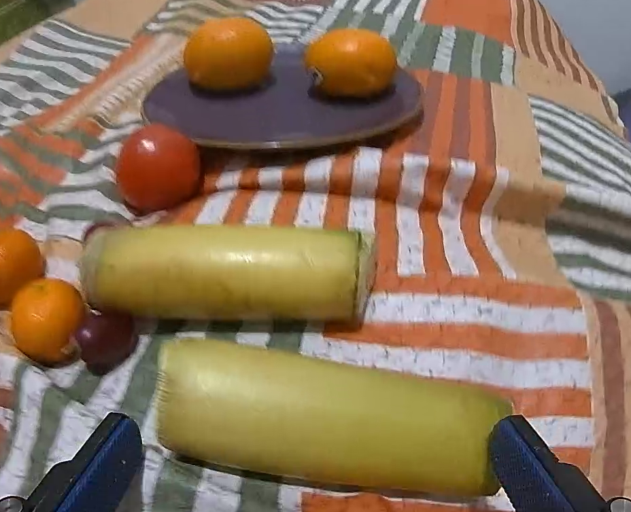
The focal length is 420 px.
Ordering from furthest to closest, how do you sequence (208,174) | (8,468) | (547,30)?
(547,30)
(208,174)
(8,468)

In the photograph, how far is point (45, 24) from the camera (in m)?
0.368

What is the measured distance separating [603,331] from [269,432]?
15.4cm

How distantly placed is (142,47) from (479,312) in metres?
0.432

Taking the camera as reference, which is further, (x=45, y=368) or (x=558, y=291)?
(x=558, y=291)

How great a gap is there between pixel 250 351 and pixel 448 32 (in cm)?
43.2

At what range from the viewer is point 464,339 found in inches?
6.09

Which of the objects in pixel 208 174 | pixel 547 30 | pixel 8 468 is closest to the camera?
pixel 8 468

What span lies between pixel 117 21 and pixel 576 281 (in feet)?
1.730

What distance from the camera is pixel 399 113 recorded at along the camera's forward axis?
9.89 inches

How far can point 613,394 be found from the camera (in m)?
0.139

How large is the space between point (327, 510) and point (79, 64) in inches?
17.96

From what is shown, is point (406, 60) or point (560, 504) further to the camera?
point (406, 60)

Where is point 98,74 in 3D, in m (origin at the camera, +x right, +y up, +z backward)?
(-0.223, 0.196, -0.367)

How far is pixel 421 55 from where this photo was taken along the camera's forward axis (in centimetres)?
38.5

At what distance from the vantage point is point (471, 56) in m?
0.394

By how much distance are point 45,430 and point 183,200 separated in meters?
0.139

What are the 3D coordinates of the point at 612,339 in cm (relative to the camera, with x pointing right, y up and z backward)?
(13.6, -3.4, -15.4)

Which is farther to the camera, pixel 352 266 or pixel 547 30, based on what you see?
pixel 547 30

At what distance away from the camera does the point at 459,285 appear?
171 mm

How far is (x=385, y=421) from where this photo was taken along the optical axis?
0.350ft

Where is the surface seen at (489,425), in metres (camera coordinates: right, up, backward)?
(0.052, -0.049, -0.109)

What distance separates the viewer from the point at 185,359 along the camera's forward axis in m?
0.110
